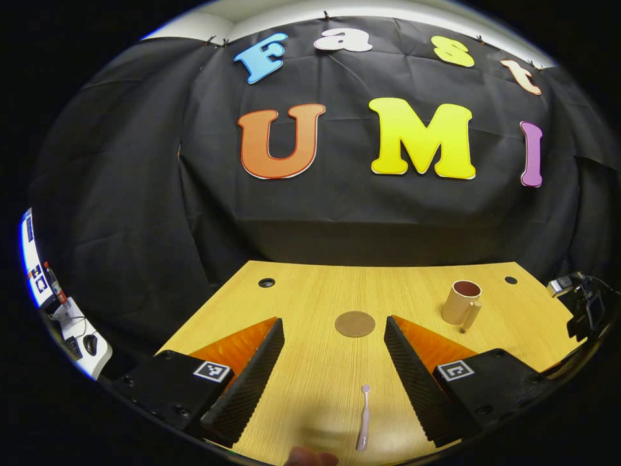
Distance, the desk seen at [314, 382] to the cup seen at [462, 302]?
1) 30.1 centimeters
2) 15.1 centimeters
1

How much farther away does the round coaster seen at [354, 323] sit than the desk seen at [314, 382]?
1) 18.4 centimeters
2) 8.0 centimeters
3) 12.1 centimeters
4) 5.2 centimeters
3

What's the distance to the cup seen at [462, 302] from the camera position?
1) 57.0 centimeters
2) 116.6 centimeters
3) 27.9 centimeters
3

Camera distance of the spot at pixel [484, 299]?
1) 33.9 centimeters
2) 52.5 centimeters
1

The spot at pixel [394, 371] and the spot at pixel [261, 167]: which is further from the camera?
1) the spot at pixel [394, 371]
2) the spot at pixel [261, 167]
2

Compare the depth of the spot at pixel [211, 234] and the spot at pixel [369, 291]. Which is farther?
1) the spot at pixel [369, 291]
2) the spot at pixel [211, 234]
2

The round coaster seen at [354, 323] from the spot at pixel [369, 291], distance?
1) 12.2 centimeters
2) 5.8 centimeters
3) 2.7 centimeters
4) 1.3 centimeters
1

